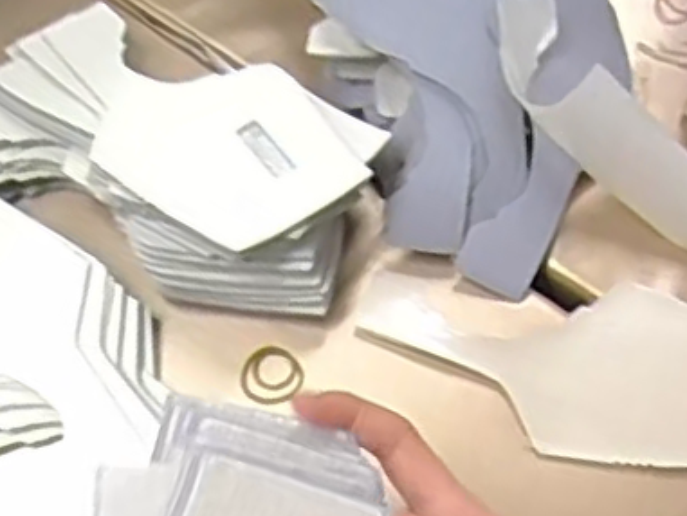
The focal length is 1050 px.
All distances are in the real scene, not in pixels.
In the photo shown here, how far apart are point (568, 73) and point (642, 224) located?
3.17 inches

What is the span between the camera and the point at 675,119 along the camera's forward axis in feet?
1.740

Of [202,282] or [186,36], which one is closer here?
[202,282]

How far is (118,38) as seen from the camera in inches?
20.86

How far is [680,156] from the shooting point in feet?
1.575

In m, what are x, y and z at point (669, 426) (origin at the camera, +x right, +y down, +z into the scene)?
(0.144, 0.074, 0.449)

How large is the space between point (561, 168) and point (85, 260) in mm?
221

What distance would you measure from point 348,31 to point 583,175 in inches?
5.09

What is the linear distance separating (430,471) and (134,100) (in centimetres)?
23.8

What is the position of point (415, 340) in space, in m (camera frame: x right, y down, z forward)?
(0.033, 0.038, 0.476)

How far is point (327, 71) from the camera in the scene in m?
0.517

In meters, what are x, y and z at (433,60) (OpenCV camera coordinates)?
(0.042, -0.089, 0.481)

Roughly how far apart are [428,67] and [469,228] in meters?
0.075

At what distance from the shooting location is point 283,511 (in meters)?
0.350

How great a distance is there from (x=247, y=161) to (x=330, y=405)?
5.83 inches

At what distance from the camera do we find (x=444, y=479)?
1.198 feet

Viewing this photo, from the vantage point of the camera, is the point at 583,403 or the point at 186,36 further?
the point at 186,36

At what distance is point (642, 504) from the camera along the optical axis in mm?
444

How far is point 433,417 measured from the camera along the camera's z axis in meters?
0.463

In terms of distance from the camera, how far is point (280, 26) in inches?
21.49
